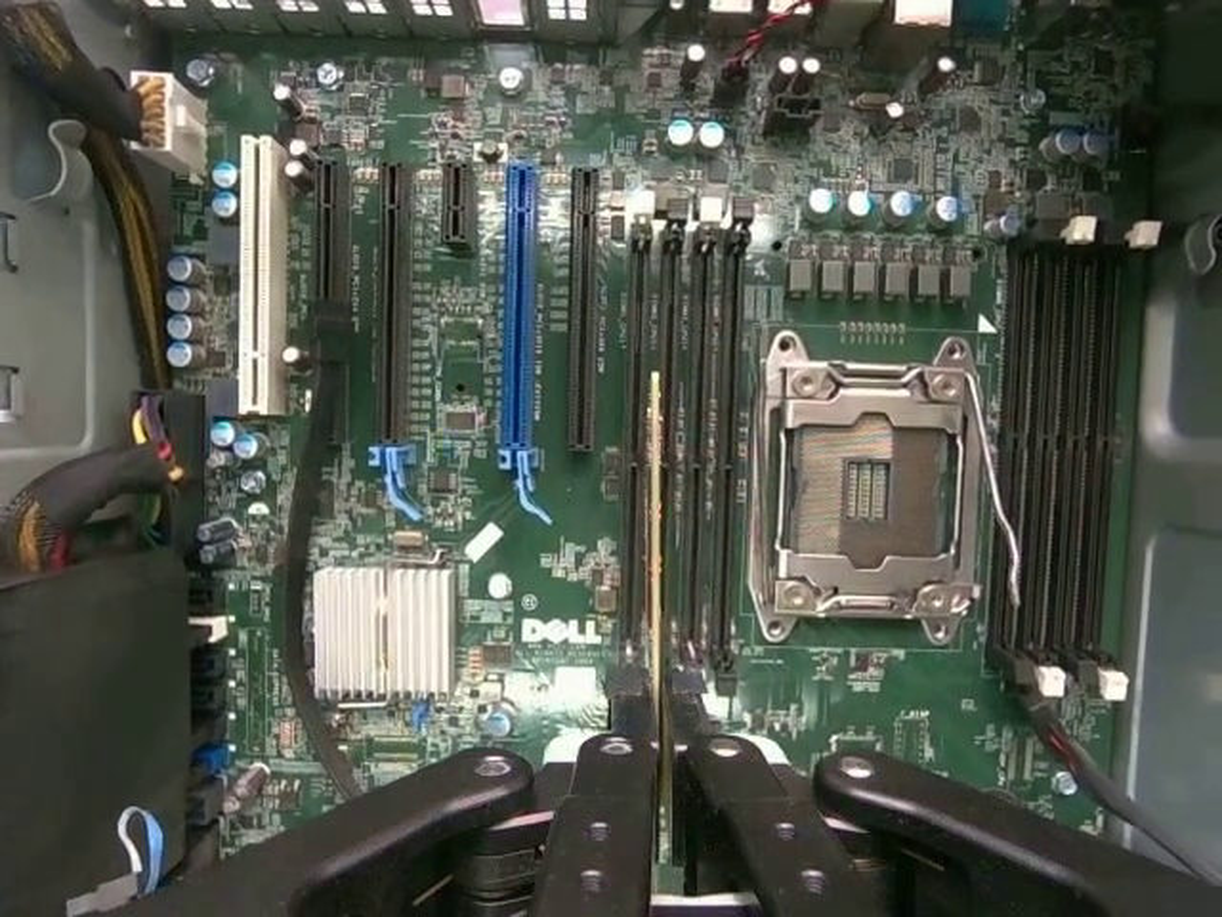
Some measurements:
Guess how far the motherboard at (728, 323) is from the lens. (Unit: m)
approx. 0.246 m

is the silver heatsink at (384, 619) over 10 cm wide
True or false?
false

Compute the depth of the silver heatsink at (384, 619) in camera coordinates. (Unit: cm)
approx. 24.4 cm

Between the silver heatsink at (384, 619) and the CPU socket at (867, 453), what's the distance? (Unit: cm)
approx. 16.7 cm

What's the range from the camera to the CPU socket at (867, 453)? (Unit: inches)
approx. 9.7 in

